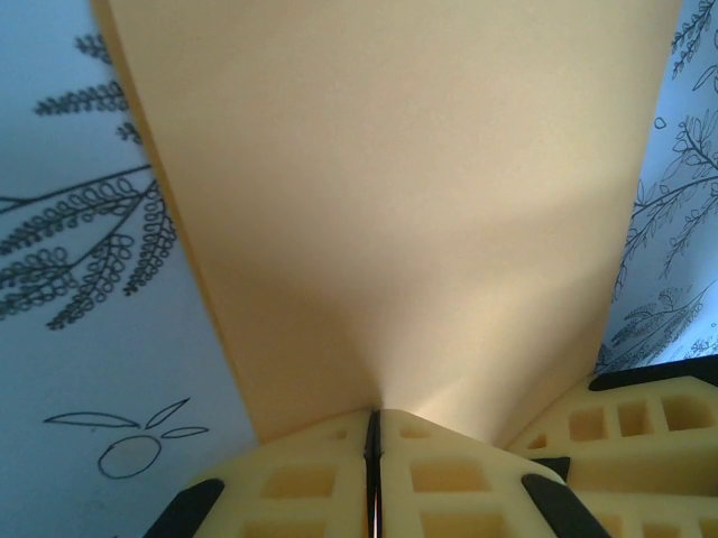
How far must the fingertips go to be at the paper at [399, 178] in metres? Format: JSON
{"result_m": 0.054}

